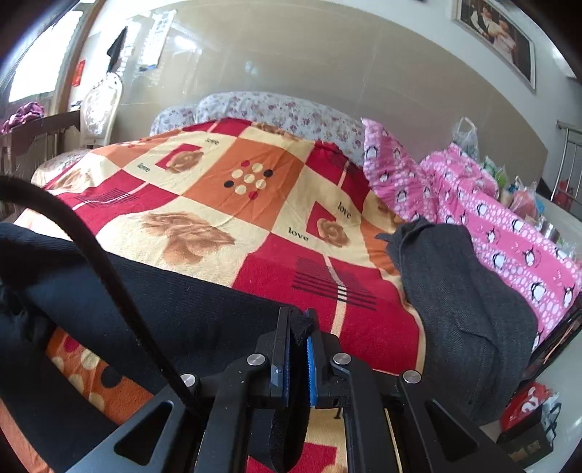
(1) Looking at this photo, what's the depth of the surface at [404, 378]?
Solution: 6.1 cm
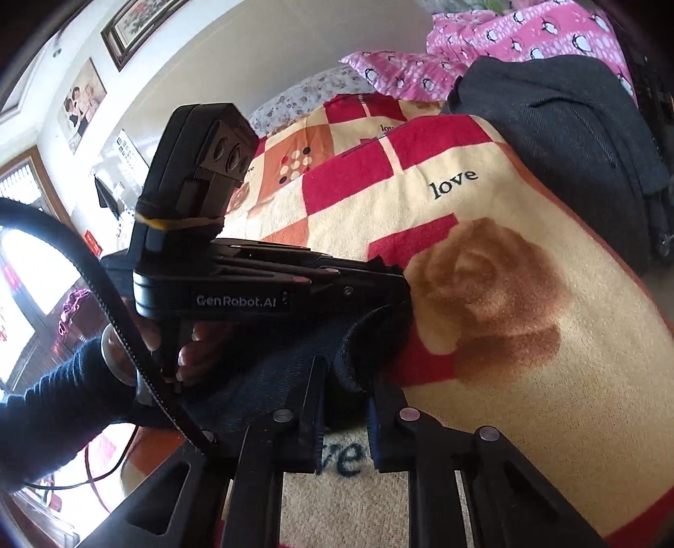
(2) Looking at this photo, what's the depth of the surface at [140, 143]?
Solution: 112.8 cm
